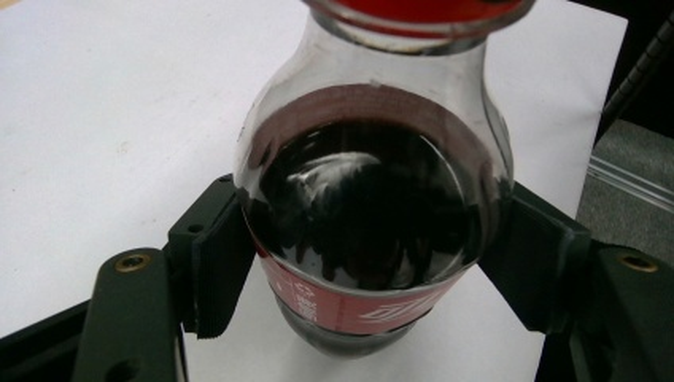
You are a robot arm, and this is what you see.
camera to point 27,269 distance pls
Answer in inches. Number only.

7.3

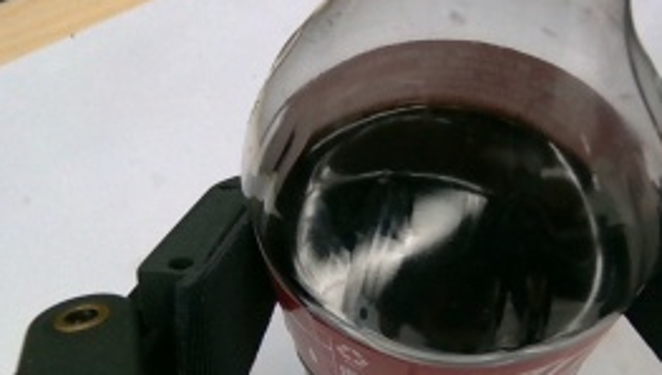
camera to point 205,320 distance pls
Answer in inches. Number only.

3.0

